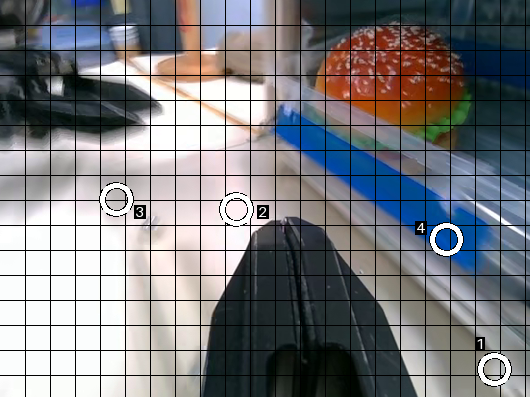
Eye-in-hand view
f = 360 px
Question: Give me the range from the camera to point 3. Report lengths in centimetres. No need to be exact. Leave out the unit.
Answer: 29

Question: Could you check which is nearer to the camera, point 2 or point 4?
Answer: point 4

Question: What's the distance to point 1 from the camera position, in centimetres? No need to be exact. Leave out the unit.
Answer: 16

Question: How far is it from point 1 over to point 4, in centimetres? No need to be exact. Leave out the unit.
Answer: 7

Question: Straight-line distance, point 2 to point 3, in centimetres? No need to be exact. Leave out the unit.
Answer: 10

